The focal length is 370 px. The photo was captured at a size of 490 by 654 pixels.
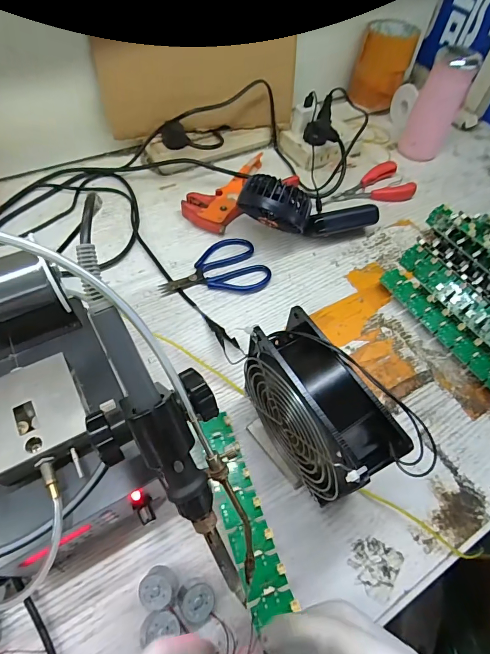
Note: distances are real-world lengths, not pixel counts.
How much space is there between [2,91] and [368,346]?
506mm

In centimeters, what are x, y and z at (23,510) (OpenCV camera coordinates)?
(-14.8, 12.2, 24.7)

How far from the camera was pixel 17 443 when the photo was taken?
0.23 meters

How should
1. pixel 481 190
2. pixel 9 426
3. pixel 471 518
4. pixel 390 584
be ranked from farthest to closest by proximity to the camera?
pixel 481 190 → pixel 471 518 → pixel 390 584 → pixel 9 426

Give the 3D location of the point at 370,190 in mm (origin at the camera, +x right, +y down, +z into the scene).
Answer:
(179, -194, 530)

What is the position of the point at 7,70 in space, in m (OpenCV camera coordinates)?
(-0.269, -0.290, 0.419)

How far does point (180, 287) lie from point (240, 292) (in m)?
0.07

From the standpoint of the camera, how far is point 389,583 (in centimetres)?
28.4

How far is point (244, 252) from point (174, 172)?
18.3cm

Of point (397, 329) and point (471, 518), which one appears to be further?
point (397, 329)

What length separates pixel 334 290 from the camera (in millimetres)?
438

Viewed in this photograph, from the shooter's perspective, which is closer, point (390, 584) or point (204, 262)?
point (390, 584)

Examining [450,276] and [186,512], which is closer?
[186,512]

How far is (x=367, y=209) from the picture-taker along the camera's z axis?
0.47 m

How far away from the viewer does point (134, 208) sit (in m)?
0.49

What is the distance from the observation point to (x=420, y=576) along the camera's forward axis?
0.940 ft

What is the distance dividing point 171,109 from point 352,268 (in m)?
0.32

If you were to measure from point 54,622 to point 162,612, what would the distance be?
0.08 metres

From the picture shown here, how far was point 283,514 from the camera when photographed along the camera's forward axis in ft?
1.00

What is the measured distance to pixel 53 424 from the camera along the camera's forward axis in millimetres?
242

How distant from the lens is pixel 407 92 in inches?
23.39

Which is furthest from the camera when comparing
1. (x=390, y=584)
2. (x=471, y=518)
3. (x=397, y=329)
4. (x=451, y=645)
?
(x=451, y=645)

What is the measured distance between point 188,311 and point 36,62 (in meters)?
0.34
